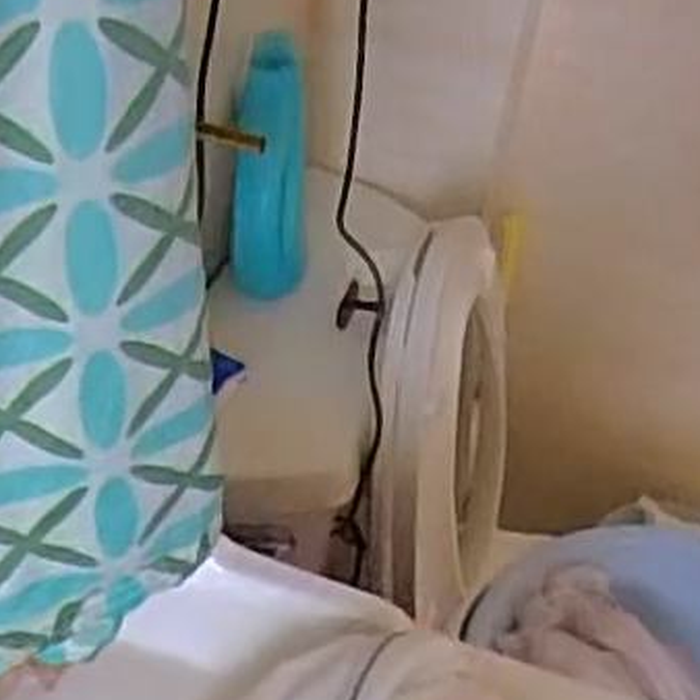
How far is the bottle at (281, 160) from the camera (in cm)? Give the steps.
Edges: (268, 31), (267, 299)
Actual size ≈ 24.1 cm
Size in the image = √((268 − 267)² + (299 − 31)²) = 268 px
Focal length ≈ 1240 px
Depth = focal length × actual size / size in the image = 1240 × 24.1 / 268 = 111.5 cm
